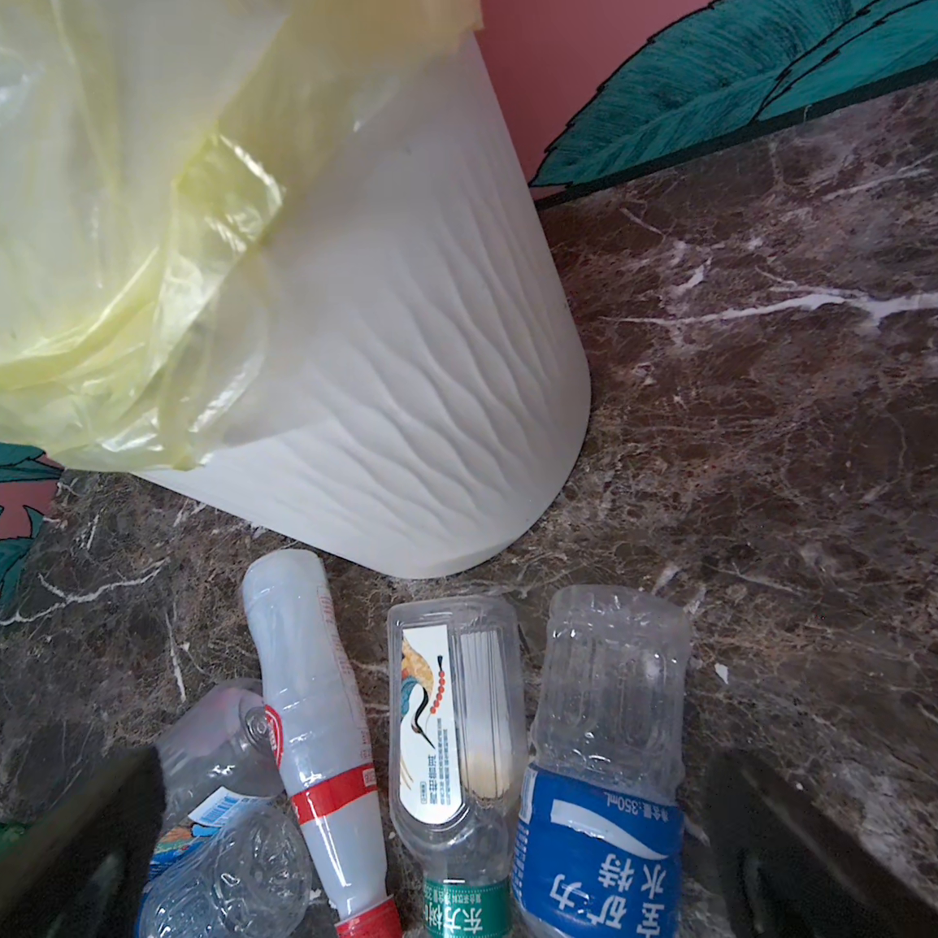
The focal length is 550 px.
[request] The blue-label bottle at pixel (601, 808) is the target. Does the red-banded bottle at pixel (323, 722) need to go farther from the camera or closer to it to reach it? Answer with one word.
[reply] closer
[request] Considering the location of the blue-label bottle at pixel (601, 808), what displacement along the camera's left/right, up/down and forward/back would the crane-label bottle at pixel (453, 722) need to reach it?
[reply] right: 0.053 m / down: 0.012 m / back: 0.041 m
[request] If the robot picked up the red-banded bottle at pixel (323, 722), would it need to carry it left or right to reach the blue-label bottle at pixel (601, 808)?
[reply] right
